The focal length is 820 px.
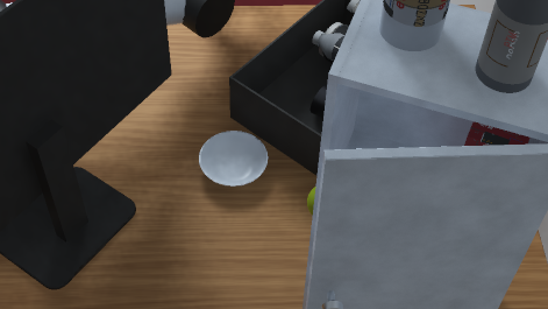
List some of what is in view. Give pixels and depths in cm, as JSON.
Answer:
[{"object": "bowl", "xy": [233, 159], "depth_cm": 159.0}, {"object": "monitor", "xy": [5, 131], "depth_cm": 120.3}, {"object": "bottle", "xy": [521, 21], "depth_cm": 84.3}]

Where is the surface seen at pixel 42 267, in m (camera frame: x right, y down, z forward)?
(-0.402, 0.196, 1.429)

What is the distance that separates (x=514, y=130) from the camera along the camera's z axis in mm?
904

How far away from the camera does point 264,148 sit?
157.5 cm

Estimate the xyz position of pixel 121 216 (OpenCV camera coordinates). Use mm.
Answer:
(-278, 112, 1497)

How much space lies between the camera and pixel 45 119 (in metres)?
1.273

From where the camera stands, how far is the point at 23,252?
1.446 metres

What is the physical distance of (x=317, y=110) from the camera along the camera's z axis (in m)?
1.623

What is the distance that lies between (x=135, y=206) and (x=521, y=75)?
2.714ft

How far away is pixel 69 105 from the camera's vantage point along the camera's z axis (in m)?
1.307

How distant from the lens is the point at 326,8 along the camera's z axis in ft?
5.687

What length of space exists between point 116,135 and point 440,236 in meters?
0.821

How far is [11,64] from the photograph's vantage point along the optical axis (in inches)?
44.92
